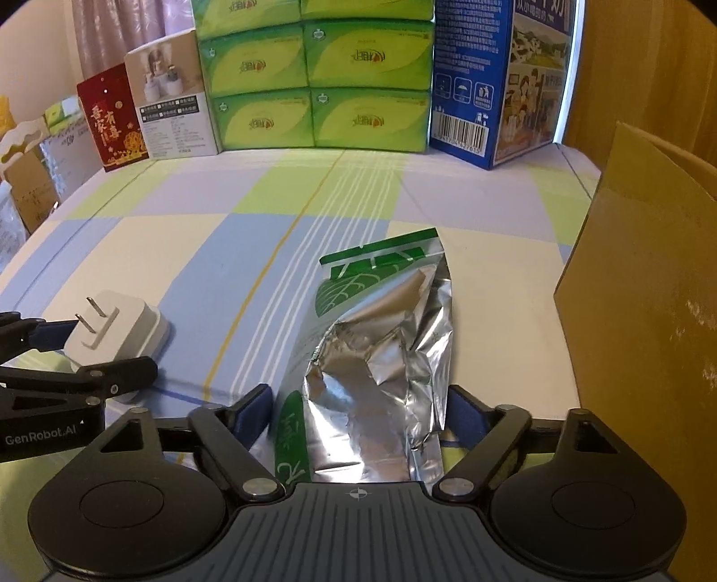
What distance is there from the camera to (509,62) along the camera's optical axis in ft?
0.778

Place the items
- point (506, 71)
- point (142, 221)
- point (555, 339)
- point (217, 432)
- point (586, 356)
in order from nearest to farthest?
point (217, 432), point (586, 356), point (555, 339), point (506, 71), point (142, 221)

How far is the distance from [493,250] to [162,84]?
435mm

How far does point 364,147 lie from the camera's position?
0.358 meters

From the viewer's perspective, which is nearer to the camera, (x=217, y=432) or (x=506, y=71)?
(x=217, y=432)

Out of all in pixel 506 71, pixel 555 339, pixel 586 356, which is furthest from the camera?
pixel 506 71

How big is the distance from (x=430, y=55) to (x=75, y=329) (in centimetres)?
38.2

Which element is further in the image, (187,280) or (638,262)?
(187,280)

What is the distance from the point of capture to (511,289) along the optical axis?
0.694 ft

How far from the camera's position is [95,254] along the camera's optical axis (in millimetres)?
261

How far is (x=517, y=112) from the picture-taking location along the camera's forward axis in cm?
30.0

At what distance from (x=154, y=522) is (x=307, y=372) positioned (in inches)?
3.07

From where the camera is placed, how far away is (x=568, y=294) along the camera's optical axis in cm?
17.9

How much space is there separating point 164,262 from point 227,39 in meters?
0.264

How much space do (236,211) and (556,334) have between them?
277 millimetres

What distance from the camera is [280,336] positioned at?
0.193 m

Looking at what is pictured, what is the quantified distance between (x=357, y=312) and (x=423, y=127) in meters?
0.288

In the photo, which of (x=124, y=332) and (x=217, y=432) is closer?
(x=217, y=432)

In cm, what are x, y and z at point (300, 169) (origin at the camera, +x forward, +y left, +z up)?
(33.4, 5.9, 15.0)

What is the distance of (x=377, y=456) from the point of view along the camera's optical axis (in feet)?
0.325

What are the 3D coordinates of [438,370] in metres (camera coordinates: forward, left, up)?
(0.130, -0.033, -0.024)

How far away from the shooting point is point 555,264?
0.228m

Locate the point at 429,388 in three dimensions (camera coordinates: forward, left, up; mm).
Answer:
(123, -28, -30)
